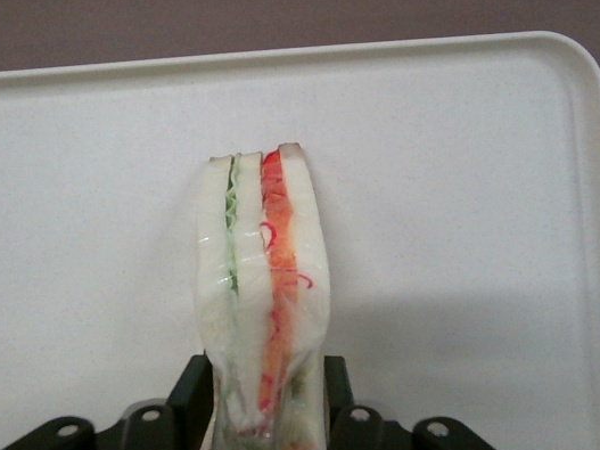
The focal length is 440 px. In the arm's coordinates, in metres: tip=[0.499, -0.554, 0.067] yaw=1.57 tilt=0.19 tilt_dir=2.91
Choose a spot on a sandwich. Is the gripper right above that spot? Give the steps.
Sandwich: pixel (262, 266)
Spot straight below the gripper: (269, 377)
Offset right in the picture ≈ -0.001 m
Offset up in the picture ≈ 0.042 m
Picture right, in the arm's axes = (cos(yaw), sin(yaw)) = (cos(1.57), sin(1.57)) = (0.001, 1.000)
Picture up, in the arm's axes = (-sin(yaw), cos(yaw)) = (-1.000, 0.001)
Move = offset right × picture right + offset up × picture up = -0.001 × (0.001, 1.000) + 0.042 × (-1.000, 0.001) = (-0.042, -0.001) m
New position = tip + move = (0.499, -0.554) + (-0.042, -0.001) = (0.457, -0.555) m
Distance to move = √((-0.042)² + (-0.001)²) = 0.042 m
Lined up (within 0.02 m)? 0.042 ≥ 0.02, so no
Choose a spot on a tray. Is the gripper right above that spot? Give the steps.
Tray: pixel (482, 185)
Spot straight below the gripper: (269, 377)
Offset right in the picture ≈ 0.110 m
Offset up in the picture ≈ 0.079 m
Picture right, in the arm's axes = (cos(yaw), sin(yaw)) = (cos(1.57), sin(1.57)) = (0.001, 1.000)
Picture up, in the arm's axes = (-sin(yaw), cos(yaw)) = (-1.000, 0.001)
Move = offset right × picture right + offset up × picture up = 0.110 × (0.001, 1.000) + 0.079 × (-1.000, 0.001) = (-0.079, 0.110) m
New position = tip + move = (0.499, -0.554) + (-0.079, 0.110) = (0.420, -0.444) m
Distance to move = √((-0.079)² + 0.110²) = 0.135 m
Lined up (within 0.02 m)? 0.135 ≥ 0.02, so no
